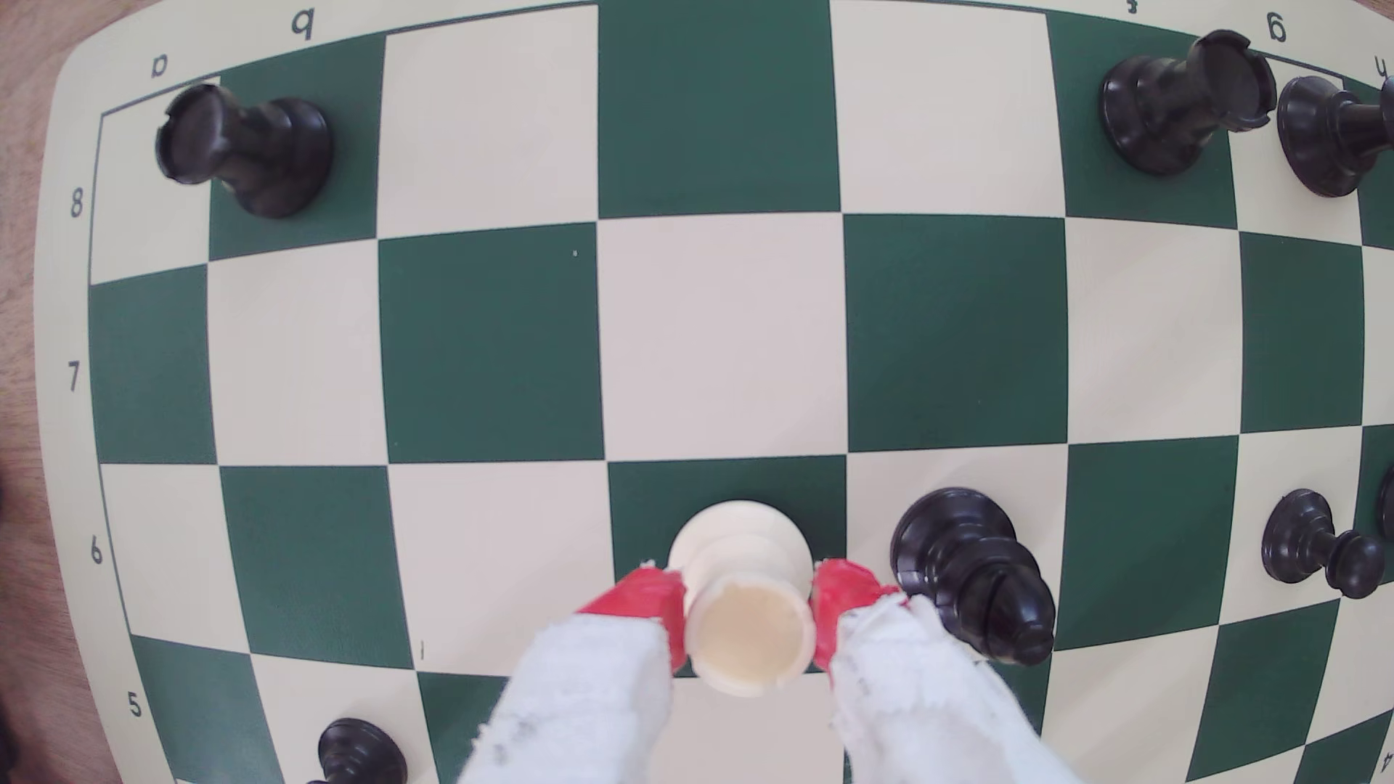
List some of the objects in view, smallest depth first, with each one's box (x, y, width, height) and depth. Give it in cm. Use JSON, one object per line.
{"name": "black chess pawn", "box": [155, 84, 178, 134], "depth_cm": 11.7}
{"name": "black chess pawn", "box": [1099, 30, 178, 146], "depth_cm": 11.8}
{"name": "black chess pawn", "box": [1278, 76, 116, 121], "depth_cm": 12.1}
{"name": "black chess pawn", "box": [891, 488, 165, 177], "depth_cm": 12.8}
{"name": "black chess pawn", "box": [1262, 489, 123, 110], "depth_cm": 13.4}
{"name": "green and white chessboard", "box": [35, 0, 1359, 784], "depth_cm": 13.6}

